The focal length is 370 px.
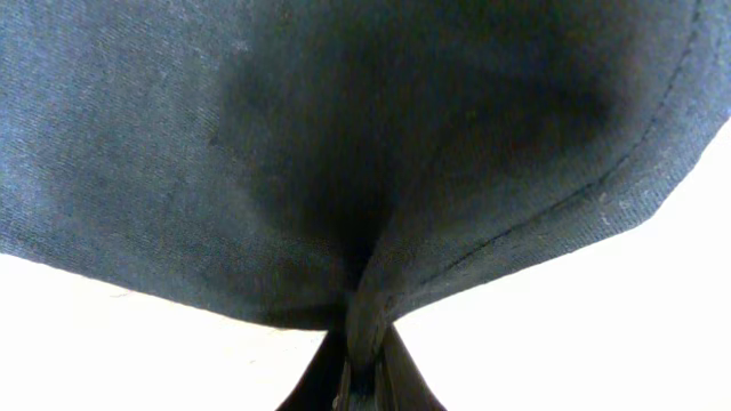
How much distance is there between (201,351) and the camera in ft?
0.338

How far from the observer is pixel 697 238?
0.082m

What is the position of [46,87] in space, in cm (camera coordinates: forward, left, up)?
(7.5, 6.5, 2.4)

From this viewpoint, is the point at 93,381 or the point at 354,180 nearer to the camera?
the point at 354,180

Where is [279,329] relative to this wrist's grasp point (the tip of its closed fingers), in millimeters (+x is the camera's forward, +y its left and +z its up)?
(3, 22, 2)

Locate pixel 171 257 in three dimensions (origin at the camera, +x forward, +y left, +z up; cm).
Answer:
(8.9, 4.6, -1.3)

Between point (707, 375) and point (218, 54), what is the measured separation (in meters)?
0.146

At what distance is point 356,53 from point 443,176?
31 millimetres

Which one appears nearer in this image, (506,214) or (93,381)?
(506,214)

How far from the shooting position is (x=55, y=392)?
11.4cm

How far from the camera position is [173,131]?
0.079m

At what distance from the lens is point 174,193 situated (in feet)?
0.275

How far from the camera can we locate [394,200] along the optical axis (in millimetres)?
83

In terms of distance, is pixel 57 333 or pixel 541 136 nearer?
pixel 541 136

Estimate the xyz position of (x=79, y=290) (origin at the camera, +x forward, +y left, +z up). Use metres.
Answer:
(0.095, 0.073, -0.023)

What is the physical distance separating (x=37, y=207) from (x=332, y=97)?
7.3cm

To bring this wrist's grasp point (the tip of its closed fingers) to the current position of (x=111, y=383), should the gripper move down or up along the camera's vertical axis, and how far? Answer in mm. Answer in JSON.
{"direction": "down", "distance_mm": 19}

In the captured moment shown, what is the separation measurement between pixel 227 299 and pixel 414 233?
50 mm

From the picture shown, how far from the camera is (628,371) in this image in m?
0.100

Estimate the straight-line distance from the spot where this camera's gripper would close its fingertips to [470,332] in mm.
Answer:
28

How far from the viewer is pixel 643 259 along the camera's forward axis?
85 mm

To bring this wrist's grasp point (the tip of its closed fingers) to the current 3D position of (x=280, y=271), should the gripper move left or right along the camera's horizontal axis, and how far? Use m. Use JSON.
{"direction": "left", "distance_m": 0.020}

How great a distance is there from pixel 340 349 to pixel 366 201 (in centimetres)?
3.2

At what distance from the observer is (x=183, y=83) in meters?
0.074
